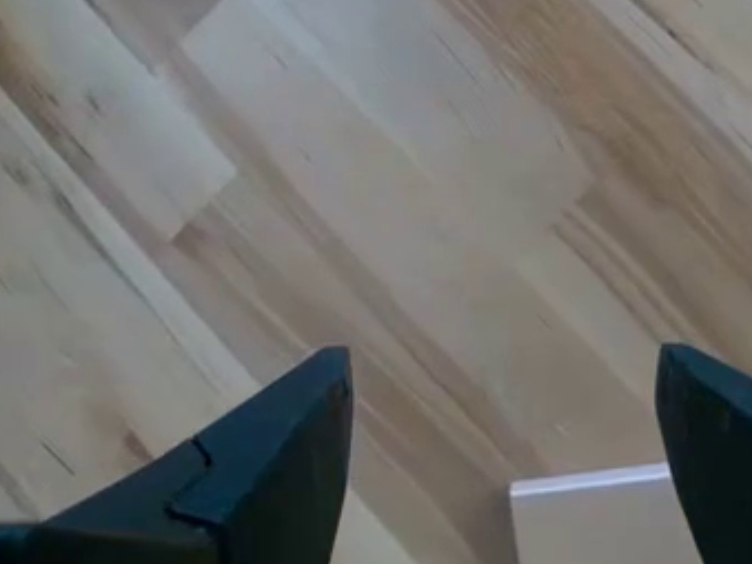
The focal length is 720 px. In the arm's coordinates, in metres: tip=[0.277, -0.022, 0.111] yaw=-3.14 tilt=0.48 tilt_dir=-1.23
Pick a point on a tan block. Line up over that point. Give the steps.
Tan block: pixel (597, 525)
Where the gripper would land: (543, 343)
Error right in the picture ≈ 0.016 m
Error up in the picture ≈ -0.056 m
Picture right, in the arm's axes = (cos(yaw), sin(yaw)) = (cos(-3.14), sin(-3.14)) = (-1.000, -0.002)
Picture up, in the arm's axes = (-sin(yaw), cos(yaw)) = (0.002, -1.000)
Move = error right · picture right + error up · picture up = 0.016 · (-1.000, -0.002) + (-0.056) · (0.002, -1.000) = (-0.016, 0.056) m
New position = tip + move = (0.277, -0.022) + (-0.016, 0.056) = (0.261, 0.034) m
Length of the move = √((-0.016)² + 0.056²) = 0.058 m
Lined up before the move (within 0.02 m)? 0.058 ≥ 0.02, so no
